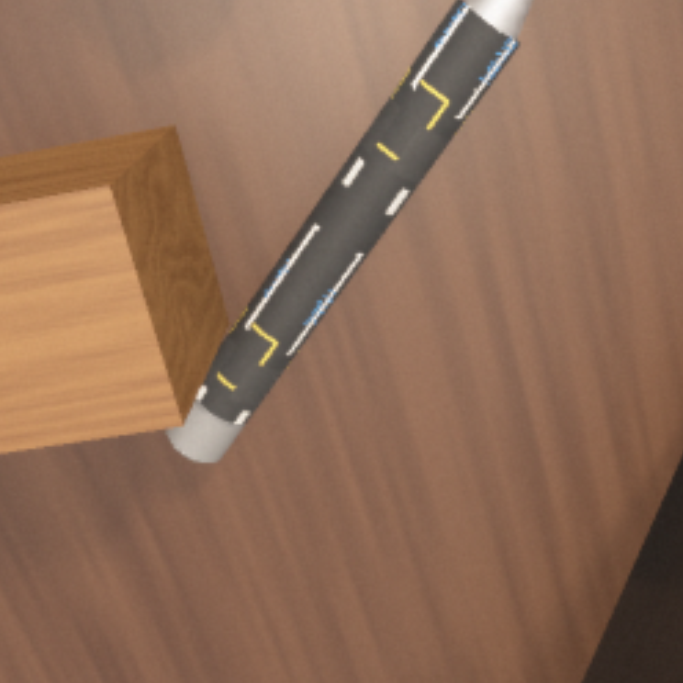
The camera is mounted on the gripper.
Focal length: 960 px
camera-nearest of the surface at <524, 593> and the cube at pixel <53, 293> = The cube at pixel <53, 293>
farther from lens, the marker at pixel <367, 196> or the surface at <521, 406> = The surface at <521, 406>
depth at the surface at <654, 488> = 18.7 cm
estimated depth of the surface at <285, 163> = 16.5 cm
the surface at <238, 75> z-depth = 15.9 cm
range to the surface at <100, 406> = 14.5 cm
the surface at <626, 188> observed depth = 16.2 cm
